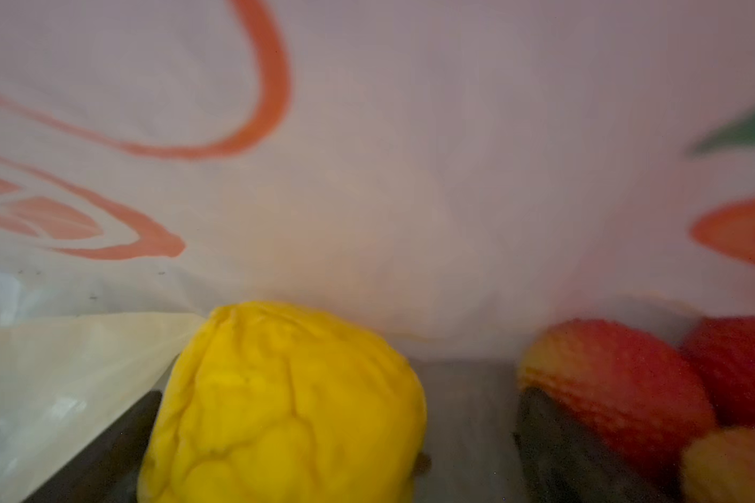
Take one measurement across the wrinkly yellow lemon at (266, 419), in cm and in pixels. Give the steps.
Real size ≈ 6.0 cm
Edges: (157, 419), (425, 419)
Apparent size = 425 - 157 = 268 px
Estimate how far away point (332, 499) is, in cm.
6.8
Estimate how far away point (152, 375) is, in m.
0.122
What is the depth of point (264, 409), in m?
0.072
